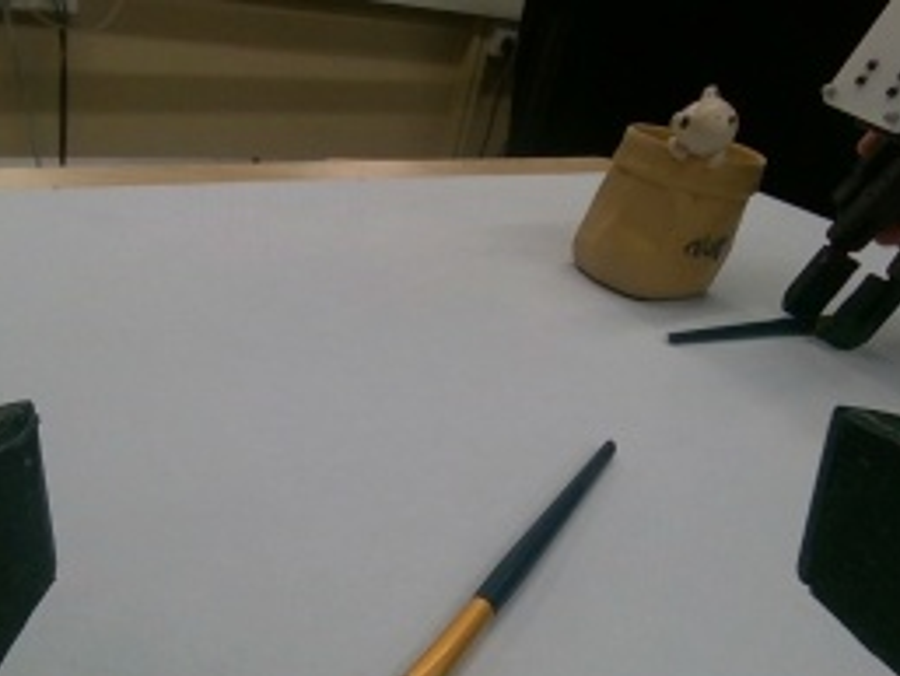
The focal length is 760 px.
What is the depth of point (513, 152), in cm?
168.7
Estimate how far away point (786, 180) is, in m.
1.051
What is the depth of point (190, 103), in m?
1.613
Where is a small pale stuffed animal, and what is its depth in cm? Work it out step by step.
Pixel: (705, 124)
Edge pixels: (682, 108), (724, 156)
Apparent span = sqrt((724 - 682)^2 + (156 - 108)^2) = 64 px
Actual span: about 3.2 cm
Depth = focal length * actual span / apparent span = 760 * 3.2 / 64 = 38.0 cm
